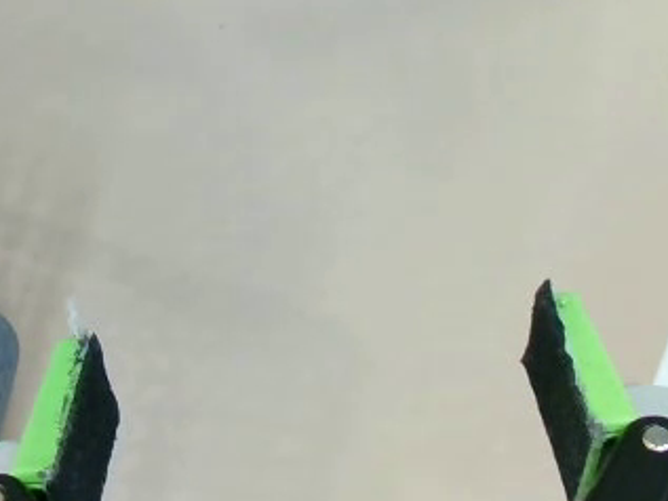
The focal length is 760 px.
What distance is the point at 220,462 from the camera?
0.35 metres

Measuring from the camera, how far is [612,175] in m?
0.35

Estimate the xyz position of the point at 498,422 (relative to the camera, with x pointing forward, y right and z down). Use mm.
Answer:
(357, 80, 82)

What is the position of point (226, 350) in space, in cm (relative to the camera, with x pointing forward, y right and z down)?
(34.5, -4.8, 4.6)

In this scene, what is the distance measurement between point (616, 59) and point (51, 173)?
27.2 centimetres

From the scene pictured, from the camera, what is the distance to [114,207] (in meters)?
0.34

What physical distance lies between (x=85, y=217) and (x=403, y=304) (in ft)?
0.49

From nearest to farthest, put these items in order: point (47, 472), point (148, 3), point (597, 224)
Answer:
point (47, 472), point (148, 3), point (597, 224)

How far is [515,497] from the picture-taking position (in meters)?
0.36

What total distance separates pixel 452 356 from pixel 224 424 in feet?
0.36

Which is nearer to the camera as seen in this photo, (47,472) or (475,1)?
(47,472)

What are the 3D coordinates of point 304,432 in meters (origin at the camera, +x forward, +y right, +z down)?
(0.351, -0.012, 0.085)

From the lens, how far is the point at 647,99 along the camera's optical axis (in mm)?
347

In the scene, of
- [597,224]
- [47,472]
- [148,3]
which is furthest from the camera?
[597,224]

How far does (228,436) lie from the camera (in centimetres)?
34.9

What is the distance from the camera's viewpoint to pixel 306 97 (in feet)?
1.11

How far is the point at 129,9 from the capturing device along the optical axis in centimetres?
32.8

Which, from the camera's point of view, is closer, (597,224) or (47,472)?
(47,472)

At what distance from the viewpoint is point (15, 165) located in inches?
13.06

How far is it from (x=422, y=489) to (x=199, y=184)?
0.18 metres

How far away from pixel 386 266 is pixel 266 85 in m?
0.10

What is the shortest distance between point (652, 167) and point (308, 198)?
168 mm

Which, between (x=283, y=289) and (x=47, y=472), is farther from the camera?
(x=283, y=289)
